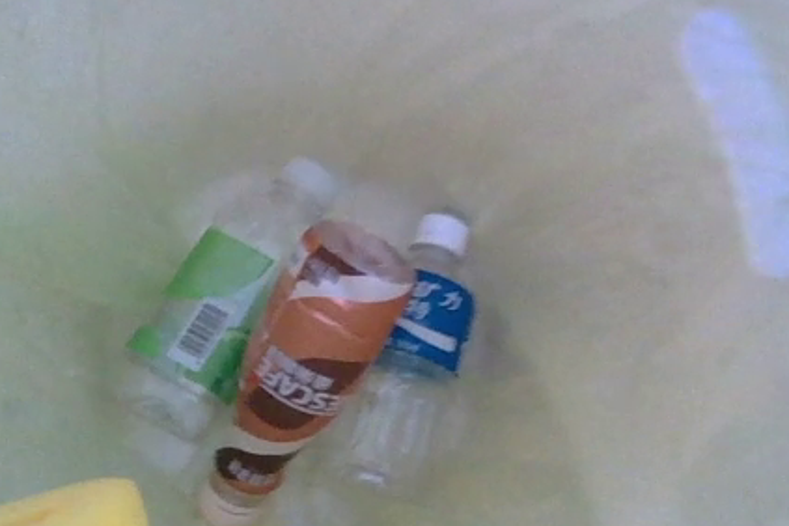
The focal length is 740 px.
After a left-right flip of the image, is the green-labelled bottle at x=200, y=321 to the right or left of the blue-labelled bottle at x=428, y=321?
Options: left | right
right
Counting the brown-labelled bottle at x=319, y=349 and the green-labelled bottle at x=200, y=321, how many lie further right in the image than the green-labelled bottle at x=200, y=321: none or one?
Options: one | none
one
